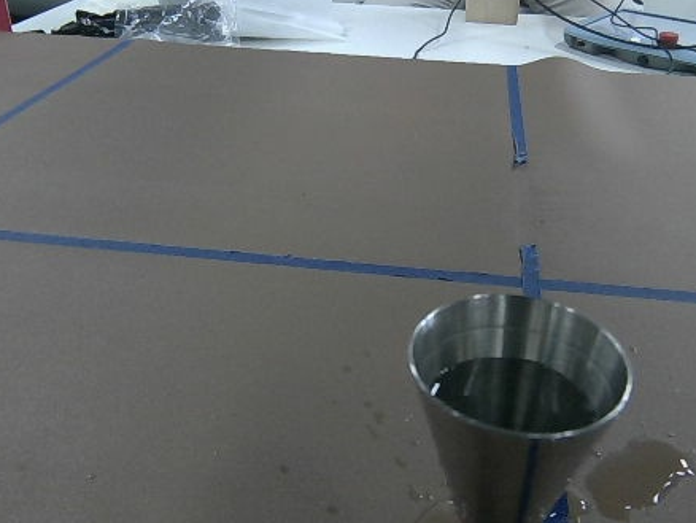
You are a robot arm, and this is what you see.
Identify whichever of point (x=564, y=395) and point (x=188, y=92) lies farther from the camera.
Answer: point (x=188, y=92)
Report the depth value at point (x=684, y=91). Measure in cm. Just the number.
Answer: 66.6
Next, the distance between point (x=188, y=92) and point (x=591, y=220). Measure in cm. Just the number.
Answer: 36.9
